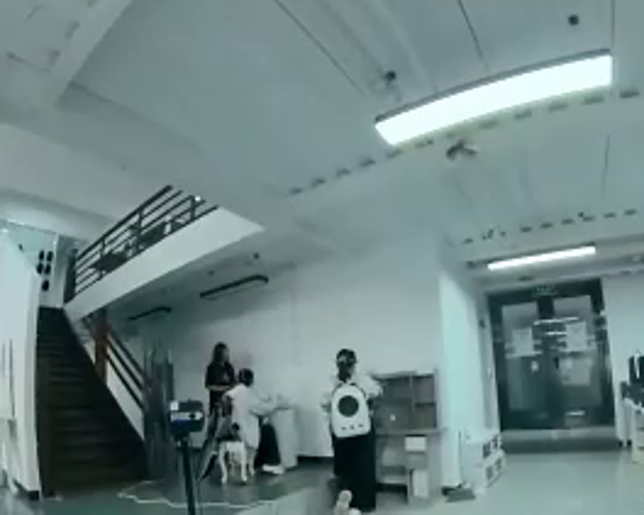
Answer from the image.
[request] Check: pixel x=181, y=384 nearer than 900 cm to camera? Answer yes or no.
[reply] yes
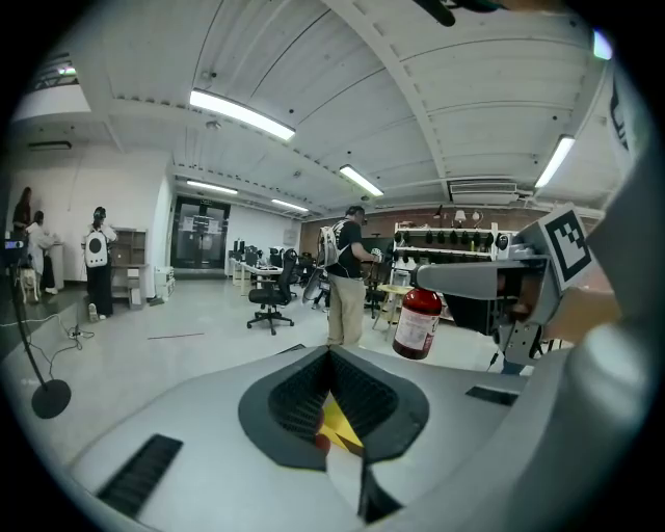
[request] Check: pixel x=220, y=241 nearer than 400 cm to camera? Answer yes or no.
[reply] no
